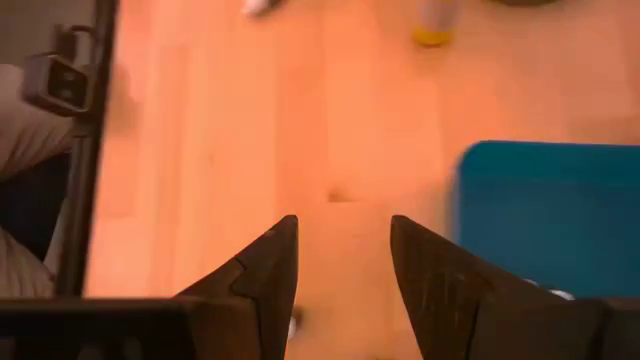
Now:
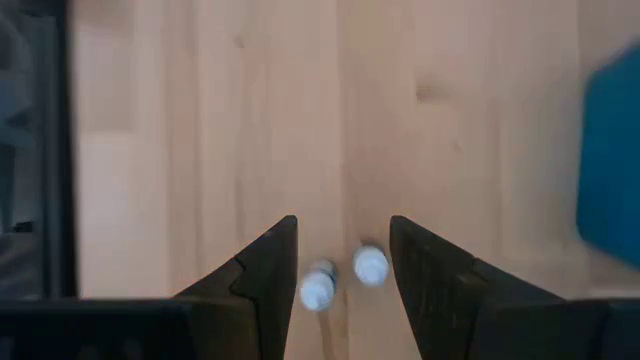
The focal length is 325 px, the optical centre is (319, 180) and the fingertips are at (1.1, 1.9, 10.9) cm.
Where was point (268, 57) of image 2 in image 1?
[229, 170]
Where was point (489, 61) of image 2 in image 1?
[383, 173]
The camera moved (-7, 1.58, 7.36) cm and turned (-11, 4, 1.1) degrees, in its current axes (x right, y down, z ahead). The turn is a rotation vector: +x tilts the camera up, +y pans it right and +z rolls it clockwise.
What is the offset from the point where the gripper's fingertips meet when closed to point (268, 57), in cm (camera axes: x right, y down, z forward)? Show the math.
Match in image 1: (229, 170)
Lens distortion: small
Without the rotation = (229, 170) rotated by (11, -4, -1.1) degrees = (201, 107)
Parallax in x = 201 - 268 = -67 px
Pixels from centre = 201 - 319 = -118 px
Depth = (focal length * move right - pixels from centre * move ahead) / parallax = (325 * (-7) - (-118) * 7.36) / (-67) = (-2275 - (-868.48)) / (-67) = -1406.52 / (-67) = 21.0 cm
Right of the camera = (x - centre x) * depth / focal length = (268 - 319) * 21.0 / 325 = -3.3 cm
Down from the camera = (y - centre y) * depth / focal length = (57 - 180) * 21.0 / 325 = -7.9 cm
From the fingertips = (right, down, depth) - fingertips = (-3.3, -7.9, 21.0) - (1.1, 1.9, 10.9) = (-4.4, -9.8, 10.1) cm
Between the fingers? no
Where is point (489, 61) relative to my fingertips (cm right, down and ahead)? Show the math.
Match in image 1: (383, 173)
Lens distortion: small
Without the rotation = (383, 173) rotated by (11, -4, -1.1) degrees = (360, 109)
Parallax in x = 360 - 489 = -129 px
Pixels from centre = 360 - 319 = 41 px
Depth = (focal length * move right - pixels from centre * move ahead) / parallax = (325 * (-7) - 41 * 7.36) / (-129) = (-2275 - 301.76) / (-129) = -2576.76 / (-129) = 20.0 cm
Right of the camera ~ 10.6 cm
Down from the camera ~ -7.4 cm
From the fingertips = (right, down, depth) - fingertips = (10.6, -7.4, 20.0) - (1.1, 1.9, 10.9) = (9.5, -9.3, 9.1) cm
Between the fingers? no
